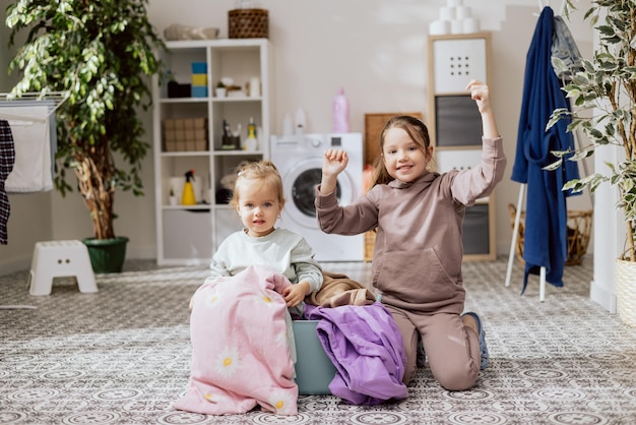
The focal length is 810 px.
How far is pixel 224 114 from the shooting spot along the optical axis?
5727 mm

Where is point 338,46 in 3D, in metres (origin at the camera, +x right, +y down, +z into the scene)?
(0.15, -1.16, 5.64)

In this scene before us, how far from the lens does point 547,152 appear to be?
3.57 metres

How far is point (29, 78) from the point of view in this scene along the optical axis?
442 cm

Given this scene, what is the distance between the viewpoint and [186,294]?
4102 millimetres

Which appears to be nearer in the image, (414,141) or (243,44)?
(414,141)

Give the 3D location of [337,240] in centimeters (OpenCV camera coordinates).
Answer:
(13, 18, 534)

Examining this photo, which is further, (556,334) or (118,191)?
(118,191)

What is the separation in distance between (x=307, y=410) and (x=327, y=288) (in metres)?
0.42

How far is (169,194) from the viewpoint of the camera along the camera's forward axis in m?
5.54

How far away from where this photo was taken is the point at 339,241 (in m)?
5.34

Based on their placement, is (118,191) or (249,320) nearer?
(249,320)

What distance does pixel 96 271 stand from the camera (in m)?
4.95

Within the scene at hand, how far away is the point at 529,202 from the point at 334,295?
5.30ft

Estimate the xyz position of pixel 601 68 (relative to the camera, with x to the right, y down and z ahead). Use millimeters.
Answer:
(1007, -510, 2861)

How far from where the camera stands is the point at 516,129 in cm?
552

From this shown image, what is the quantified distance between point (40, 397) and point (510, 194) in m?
4.01

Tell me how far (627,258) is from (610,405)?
1.27 m

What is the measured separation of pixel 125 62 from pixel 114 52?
3.5 inches

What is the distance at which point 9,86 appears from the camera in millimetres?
5051

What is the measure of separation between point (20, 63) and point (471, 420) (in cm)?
356

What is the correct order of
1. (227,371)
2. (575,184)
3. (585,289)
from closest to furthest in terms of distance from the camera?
(227,371) → (575,184) → (585,289)

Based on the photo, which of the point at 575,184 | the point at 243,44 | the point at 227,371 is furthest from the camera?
the point at 243,44
